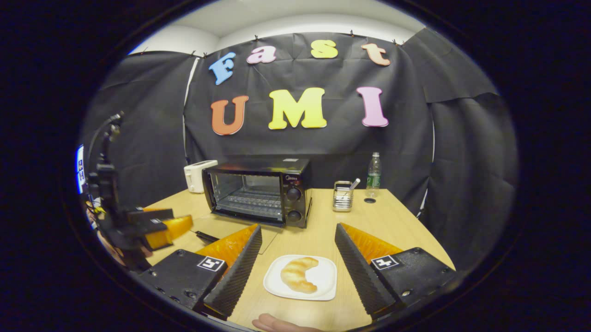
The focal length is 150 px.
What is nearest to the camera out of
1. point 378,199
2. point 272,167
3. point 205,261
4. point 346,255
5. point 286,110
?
point 205,261

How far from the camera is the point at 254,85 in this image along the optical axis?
0.848m

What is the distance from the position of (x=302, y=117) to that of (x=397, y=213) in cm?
76.3

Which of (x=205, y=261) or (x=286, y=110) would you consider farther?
(x=286, y=110)

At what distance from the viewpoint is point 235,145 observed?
0.907m

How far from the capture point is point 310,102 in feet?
2.720

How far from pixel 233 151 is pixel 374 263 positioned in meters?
0.989

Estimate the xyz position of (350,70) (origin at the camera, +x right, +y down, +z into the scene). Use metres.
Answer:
(0.359, -0.750, 0.726)

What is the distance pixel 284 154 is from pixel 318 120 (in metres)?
0.311

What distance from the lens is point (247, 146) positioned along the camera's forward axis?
0.901 meters

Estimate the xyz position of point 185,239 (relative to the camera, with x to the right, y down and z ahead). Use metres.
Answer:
(-0.341, 0.244, 0.305)

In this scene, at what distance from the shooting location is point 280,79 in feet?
2.725

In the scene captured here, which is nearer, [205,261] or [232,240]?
[205,261]

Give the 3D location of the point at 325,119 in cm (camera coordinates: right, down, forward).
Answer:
(17.0, -33.5, 81.9)

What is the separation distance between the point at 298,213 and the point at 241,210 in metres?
0.196

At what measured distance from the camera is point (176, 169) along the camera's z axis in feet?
2.793

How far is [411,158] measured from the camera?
2.302 ft

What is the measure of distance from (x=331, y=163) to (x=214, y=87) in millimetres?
1107

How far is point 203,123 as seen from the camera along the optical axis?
905 millimetres

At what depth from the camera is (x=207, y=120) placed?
90.2 centimetres

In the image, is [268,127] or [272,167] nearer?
[272,167]

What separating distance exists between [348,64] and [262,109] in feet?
2.297

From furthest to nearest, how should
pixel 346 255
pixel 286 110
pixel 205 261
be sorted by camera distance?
1. pixel 286 110
2. pixel 346 255
3. pixel 205 261
